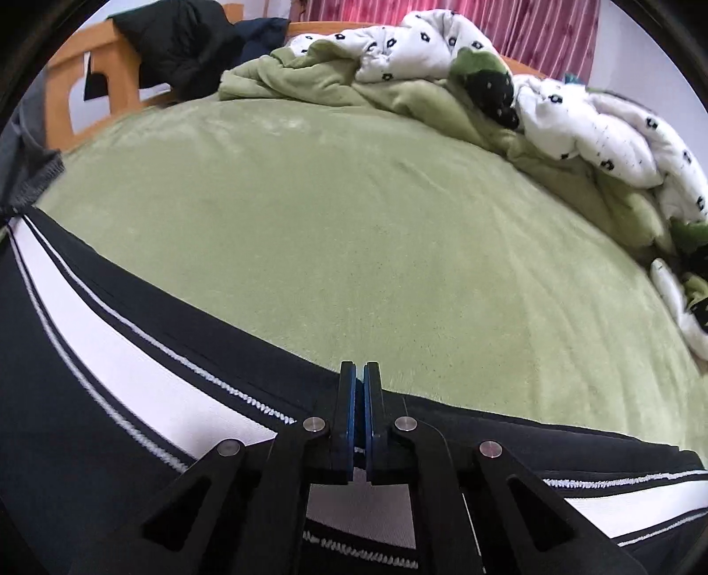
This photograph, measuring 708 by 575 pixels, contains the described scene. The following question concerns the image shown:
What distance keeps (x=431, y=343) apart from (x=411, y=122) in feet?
1.553

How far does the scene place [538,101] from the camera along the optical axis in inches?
11.41

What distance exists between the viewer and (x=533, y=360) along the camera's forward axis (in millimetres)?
146

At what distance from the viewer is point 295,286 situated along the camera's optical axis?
0.155 metres

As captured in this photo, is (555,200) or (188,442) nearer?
(188,442)

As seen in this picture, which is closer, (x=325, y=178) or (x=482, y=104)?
(x=325, y=178)

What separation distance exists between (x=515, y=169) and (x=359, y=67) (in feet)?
1.308

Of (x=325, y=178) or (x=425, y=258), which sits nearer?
(x=425, y=258)

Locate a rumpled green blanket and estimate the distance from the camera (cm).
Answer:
(336, 75), 44.6 cm

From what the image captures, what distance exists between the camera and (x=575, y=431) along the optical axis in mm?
112

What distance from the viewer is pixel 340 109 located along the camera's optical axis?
0.445 meters

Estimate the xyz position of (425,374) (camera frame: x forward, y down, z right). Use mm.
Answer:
(132, 37, 34)

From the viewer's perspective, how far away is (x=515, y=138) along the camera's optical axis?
0.373 m

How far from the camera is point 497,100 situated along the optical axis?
1.149 ft

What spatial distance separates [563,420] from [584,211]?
437 millimetres

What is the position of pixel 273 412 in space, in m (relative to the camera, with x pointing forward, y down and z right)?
(0.098, 0.044, -0.034)

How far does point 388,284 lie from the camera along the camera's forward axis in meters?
0.167

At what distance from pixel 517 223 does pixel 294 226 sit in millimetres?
228
